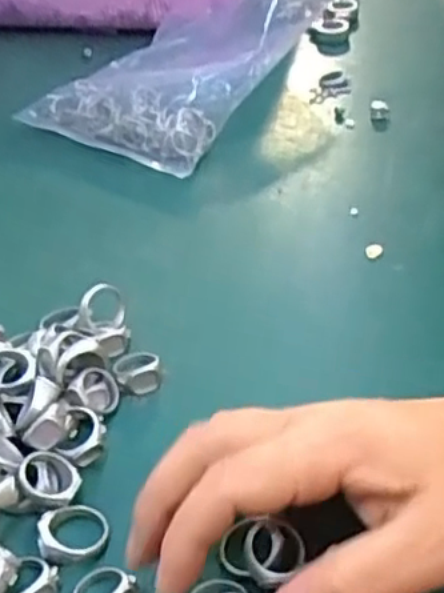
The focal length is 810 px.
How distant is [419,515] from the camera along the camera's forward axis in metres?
0.237

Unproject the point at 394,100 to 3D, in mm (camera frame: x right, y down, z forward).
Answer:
(119, -133, 571)

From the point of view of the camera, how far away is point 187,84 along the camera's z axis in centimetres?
56.8

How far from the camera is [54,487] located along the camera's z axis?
322 millimetres

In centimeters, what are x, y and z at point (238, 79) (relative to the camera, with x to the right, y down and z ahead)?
(1.1, -14.1, 54.9)

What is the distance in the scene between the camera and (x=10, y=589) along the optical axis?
0.914ft

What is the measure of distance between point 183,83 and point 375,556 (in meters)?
0.409

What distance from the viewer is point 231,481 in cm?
25.2

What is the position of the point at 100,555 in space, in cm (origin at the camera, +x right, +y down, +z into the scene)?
(-4.6, 9.8, 29.8)

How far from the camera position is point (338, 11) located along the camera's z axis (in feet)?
2.309

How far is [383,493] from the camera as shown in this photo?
24.6 cm

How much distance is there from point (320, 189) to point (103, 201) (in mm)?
135

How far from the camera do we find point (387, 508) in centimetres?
24.8

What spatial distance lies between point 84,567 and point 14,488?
42 mm

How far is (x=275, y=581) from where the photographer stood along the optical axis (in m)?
0.272
